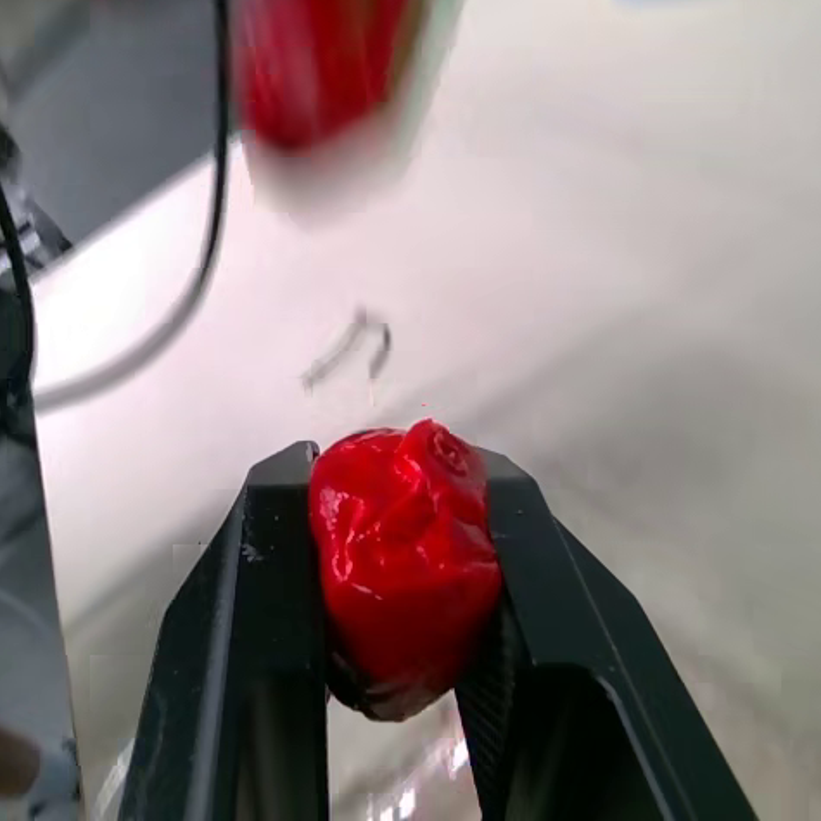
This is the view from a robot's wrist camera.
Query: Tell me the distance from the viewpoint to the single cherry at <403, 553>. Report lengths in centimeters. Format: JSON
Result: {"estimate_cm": 6.3}
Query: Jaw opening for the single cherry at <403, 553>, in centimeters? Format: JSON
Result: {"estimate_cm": 1.7}
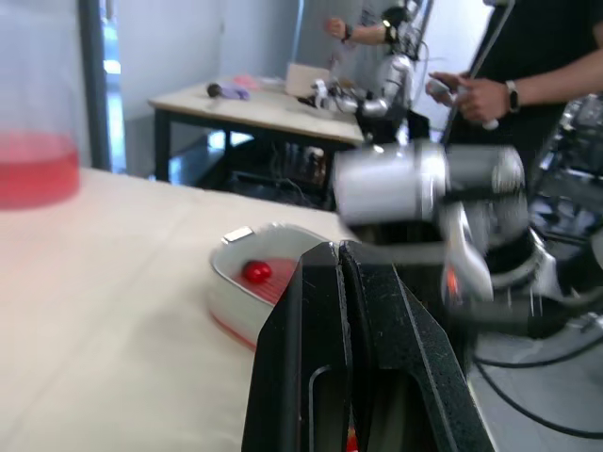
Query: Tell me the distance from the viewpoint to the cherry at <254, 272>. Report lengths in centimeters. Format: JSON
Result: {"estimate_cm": 42.2}
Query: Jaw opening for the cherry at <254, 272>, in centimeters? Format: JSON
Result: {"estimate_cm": 3.4}
